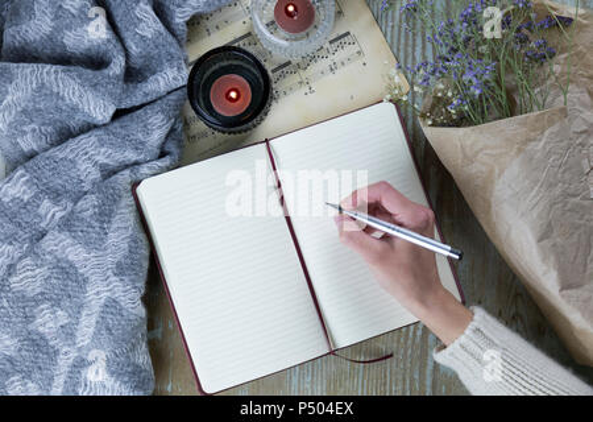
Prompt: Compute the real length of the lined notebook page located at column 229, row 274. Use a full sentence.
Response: The span of the lined notebook page located at column 229, row 274 along its longest direction is 213 millimeters.

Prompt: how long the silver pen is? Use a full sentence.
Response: In real life, the silver pen is about 126 millimeters long.

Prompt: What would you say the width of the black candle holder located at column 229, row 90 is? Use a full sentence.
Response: The span of the black candle holder located at column 229, row 90 from edge to edge is 78 millimeters.

